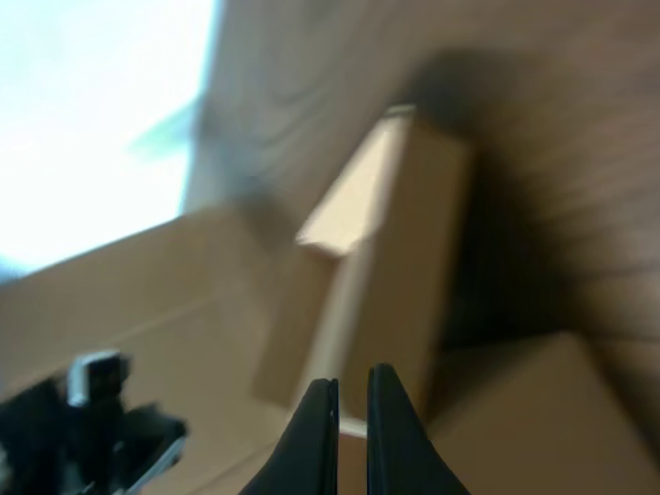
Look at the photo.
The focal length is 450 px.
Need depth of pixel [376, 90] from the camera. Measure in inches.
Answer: 10.0 inches
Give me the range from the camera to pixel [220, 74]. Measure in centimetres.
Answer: 45.9 centimetres
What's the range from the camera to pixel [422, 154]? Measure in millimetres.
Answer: 188 millimetres
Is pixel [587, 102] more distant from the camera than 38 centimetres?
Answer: no
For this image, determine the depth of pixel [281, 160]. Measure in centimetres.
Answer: 41.0 centimetres
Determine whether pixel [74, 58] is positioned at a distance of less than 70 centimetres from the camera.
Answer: yes
